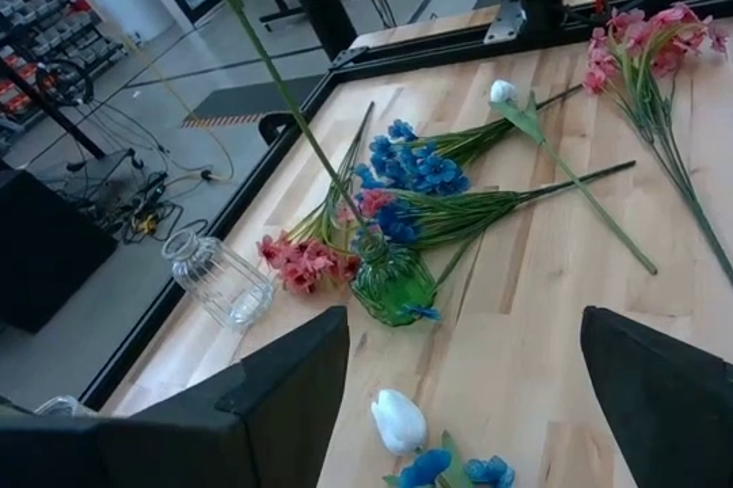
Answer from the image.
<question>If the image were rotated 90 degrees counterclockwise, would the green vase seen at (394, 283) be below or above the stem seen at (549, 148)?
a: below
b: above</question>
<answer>a</answer>
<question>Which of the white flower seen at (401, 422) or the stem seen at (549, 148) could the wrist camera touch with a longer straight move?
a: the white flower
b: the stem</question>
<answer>b</answer>
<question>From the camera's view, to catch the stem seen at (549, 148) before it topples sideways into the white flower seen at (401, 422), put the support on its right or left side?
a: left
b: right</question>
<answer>a</answer>
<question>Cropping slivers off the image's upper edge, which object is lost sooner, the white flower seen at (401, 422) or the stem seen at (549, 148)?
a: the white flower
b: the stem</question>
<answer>b</answer>
